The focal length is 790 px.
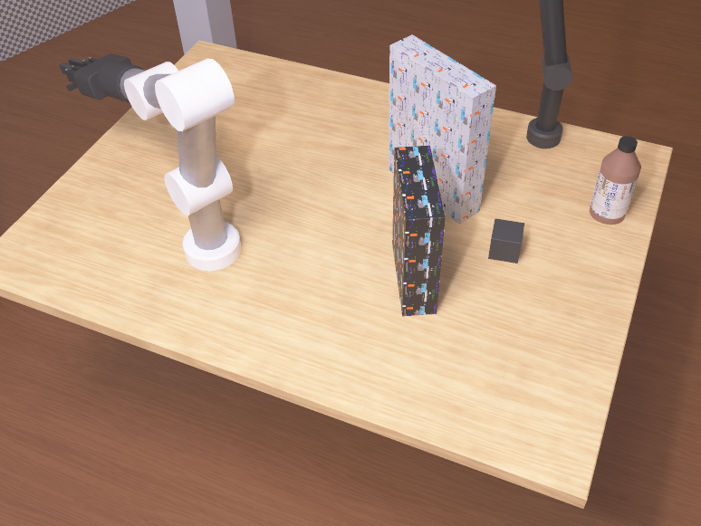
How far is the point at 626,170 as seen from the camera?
136.3 cm

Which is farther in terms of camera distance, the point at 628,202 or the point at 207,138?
the point at 628,202

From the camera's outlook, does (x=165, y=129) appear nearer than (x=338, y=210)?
No

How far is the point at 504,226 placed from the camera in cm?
138.2

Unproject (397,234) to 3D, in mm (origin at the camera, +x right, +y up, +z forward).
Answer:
(78, 47, 1316)

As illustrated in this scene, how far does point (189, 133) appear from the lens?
1.158 metres

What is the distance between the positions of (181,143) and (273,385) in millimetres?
397

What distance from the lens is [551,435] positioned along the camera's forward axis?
3.806 ft

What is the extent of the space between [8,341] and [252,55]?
1084 millimetres

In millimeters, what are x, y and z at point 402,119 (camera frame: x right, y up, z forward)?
(95, 262, 1444)

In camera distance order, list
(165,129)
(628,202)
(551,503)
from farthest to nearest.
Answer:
(551,503) → (165,129) → (628,202)

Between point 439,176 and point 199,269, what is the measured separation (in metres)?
0.463

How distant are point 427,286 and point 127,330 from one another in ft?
1.647

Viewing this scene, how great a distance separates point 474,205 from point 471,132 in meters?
0.185

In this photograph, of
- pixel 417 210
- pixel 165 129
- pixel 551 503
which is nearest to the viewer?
pixel 417 210

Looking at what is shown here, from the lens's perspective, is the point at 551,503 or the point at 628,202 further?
the point at 551,503

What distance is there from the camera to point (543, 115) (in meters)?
1.560

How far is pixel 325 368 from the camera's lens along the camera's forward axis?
4.106ft

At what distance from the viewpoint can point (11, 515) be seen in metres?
1.872

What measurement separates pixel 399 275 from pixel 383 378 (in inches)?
7.12

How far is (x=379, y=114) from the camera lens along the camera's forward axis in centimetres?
169.5

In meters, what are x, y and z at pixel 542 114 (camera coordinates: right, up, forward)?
(0.381, 0.294, 1.560)

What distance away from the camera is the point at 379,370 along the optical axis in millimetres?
1246
